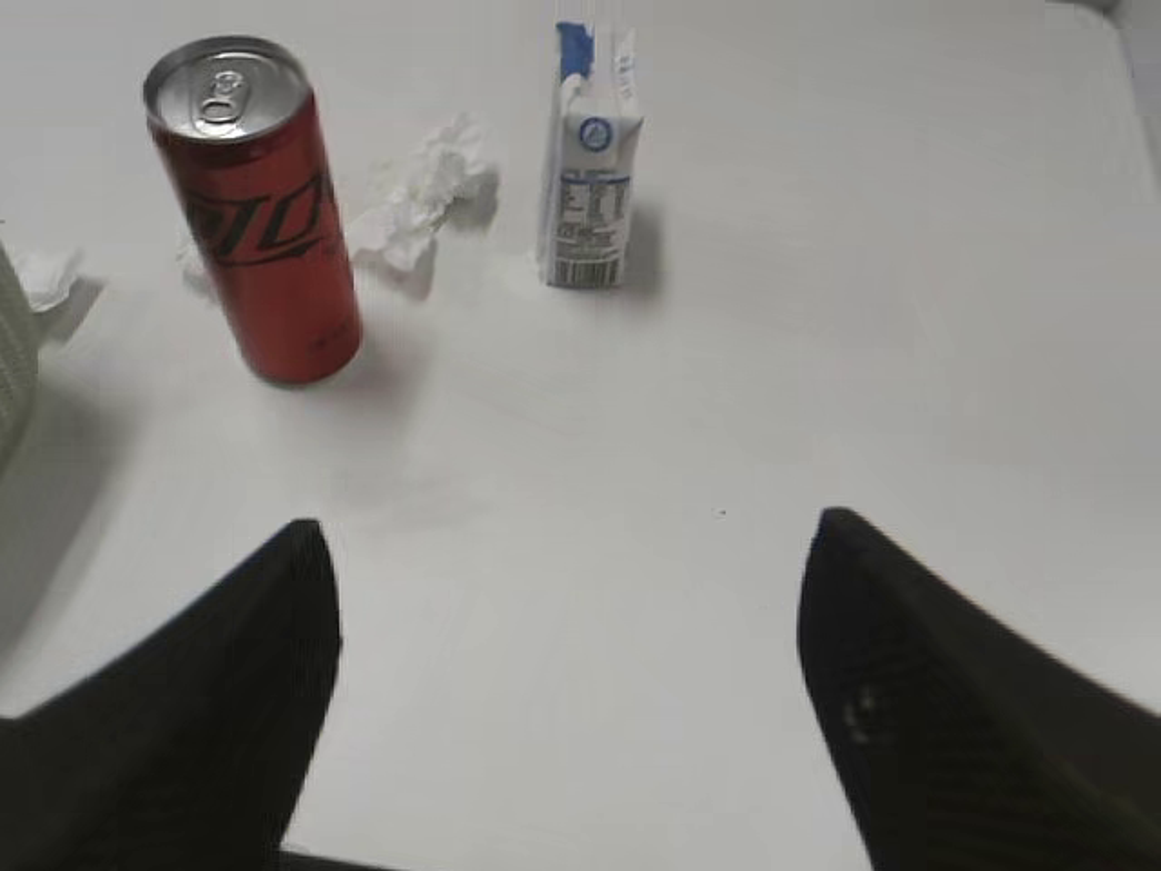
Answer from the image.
Question: Tell me the distance from the camera to the can.
a. 42.2 centimeters
b. 88.3 centimeters
c. 29.2 centimeters
d. 61.1 centimeters
Answer: c

Question: What's the real length of the can, longest dimension?
a. 14.2 centimeters
b. 6.5 centimeters
Answer: a

Question: Ignore everything else; how wide is the can?
a. 5.2 centimeters
b. 9.0 centimeters
c. 3.0 centimeters
d. 1.7 centimeters
Answer: a

